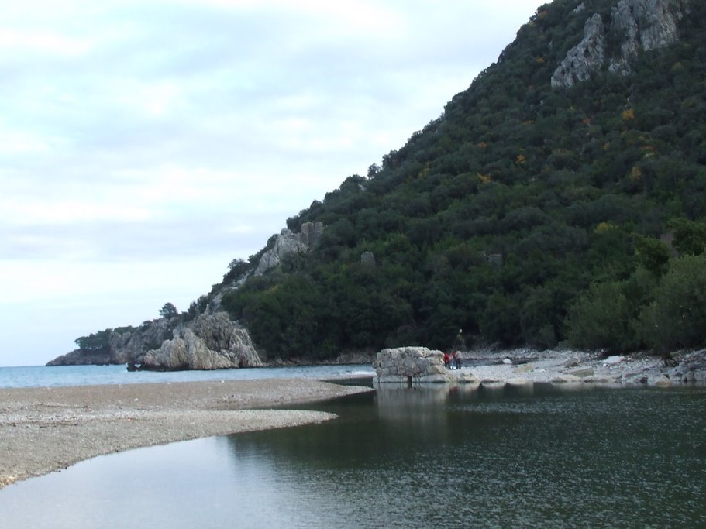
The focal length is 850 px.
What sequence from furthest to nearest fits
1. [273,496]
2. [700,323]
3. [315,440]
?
[700,323] → [315,440] → [273,496]

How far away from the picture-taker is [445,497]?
17.0 metres

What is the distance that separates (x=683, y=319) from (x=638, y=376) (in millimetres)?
3855

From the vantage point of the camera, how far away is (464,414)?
31398 mm

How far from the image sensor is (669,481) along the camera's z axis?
17.6 meters

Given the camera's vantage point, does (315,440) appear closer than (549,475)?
No

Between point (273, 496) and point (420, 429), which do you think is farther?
point (420, 429)

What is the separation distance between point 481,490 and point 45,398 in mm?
31351

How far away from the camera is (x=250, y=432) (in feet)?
93.8

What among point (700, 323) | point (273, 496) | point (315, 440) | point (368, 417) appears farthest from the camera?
point (700, 323)

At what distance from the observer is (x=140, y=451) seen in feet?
81.8

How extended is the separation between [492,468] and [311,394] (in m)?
26.8

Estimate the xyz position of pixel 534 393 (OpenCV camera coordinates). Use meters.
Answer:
(8.41, 5.97, 39.48)

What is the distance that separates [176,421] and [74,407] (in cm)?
850

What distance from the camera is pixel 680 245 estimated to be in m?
54.6

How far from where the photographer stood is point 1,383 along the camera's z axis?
80.3m

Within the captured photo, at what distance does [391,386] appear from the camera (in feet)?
166

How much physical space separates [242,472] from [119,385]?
37.2 m

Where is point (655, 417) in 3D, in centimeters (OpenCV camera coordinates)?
(968, 489, 2721)

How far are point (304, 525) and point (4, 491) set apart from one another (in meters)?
7.46

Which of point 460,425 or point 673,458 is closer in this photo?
point 673,458

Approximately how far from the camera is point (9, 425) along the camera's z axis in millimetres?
29277

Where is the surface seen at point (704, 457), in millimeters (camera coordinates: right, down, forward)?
(8275, 4549, 20010)
